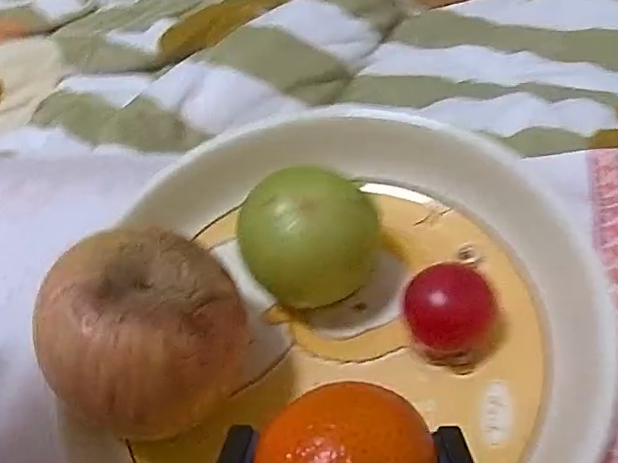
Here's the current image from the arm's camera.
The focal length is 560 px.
Operator: In the image, which direction should the green fruit at (310,235) be nudged to increase its distance from the brown apple, left or right?
Robot: right
Operator: Which way should the wrist camera pan, right or left, to push the brown apple out of the image soonest?
Robot: right
Operator: A tool is carried from the small red fruit at (449,305) straight over to the green fruit at (310,235). Does it head right or left in the picture?
Robot: left
Operator: If the small red fruit at (449,305) is the target, which direction of camera turn would worsen the aim, left or right?
Robot: left
